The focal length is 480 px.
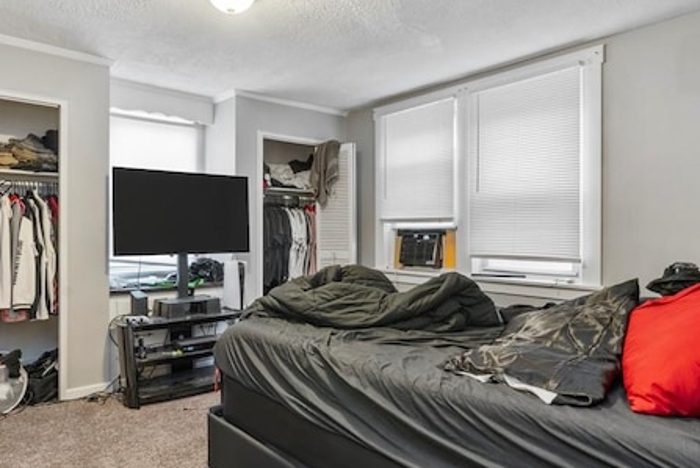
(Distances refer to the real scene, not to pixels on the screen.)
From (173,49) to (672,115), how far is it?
331 cm

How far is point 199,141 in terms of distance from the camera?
4.70m

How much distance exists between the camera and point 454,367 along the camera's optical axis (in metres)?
1.66

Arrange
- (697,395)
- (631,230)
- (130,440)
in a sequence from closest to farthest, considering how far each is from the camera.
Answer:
(697,395) → (130,440) → (631,230)

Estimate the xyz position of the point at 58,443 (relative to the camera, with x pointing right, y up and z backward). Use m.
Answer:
(-1.70, -1.23, -2.62)

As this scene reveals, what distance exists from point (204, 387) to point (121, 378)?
617mm

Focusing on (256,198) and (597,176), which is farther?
(256,198)

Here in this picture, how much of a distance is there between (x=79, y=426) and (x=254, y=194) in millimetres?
2387

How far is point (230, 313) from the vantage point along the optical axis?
3.82m

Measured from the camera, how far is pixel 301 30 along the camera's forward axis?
3.16 m

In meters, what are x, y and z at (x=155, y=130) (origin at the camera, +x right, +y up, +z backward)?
(-1.84, 0.97, -4.37)

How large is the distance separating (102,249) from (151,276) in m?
0.83

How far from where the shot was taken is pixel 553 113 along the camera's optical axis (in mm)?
3693

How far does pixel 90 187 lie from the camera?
11.3 ft

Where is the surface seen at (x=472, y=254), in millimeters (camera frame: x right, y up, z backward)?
(1008, -177, -4179)

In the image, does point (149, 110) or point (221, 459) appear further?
point (149, 110)

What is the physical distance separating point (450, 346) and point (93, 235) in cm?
278

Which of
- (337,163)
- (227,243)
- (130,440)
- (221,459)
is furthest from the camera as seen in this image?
(337,163)

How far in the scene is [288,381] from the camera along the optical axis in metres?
1.97

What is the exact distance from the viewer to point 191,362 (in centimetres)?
390

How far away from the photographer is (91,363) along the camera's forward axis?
3430 millimetres

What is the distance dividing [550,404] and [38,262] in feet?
10.9

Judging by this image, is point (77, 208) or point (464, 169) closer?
point (77, 208)
